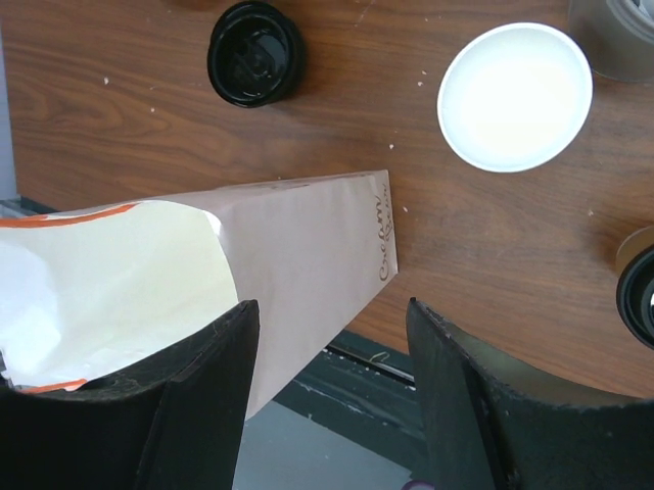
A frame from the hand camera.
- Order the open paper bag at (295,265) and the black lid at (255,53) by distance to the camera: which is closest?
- The open paper bag.
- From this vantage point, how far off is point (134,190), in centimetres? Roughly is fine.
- 57 cm.
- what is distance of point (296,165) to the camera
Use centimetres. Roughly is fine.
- 45 cm.
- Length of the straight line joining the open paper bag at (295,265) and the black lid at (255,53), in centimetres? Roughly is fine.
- 25 cm.
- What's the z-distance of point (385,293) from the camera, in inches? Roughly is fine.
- 18 in.
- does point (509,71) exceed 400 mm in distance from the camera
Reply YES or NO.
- NO.
